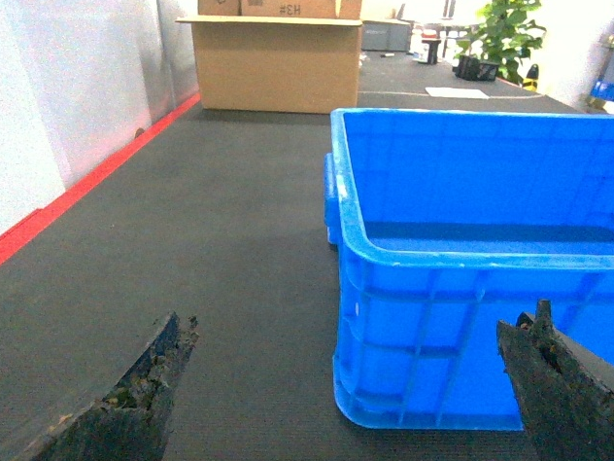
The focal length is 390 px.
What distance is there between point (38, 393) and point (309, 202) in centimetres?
44.2

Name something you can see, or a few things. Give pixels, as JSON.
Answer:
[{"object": "cardboard carton", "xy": [278, 60]}]

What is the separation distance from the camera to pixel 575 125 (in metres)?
0.492

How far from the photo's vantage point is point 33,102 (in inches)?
25.68

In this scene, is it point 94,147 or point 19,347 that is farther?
point 94,147

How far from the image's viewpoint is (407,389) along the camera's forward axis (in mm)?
280

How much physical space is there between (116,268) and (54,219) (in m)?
0.205

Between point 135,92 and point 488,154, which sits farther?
point 135,92

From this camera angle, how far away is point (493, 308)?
0.784 ft

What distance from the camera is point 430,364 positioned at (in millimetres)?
270

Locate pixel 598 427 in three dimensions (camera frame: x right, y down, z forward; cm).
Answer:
(5.3, 3.6, 6.9)

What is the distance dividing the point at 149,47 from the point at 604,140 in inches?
41.02

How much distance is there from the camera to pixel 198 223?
23.56 inches

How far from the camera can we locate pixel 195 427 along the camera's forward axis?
12.24 inches

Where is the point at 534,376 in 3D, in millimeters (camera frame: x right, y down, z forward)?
(52, 34, 88)

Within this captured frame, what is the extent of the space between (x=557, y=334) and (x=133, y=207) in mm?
655

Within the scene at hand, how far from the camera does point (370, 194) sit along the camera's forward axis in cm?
55.1
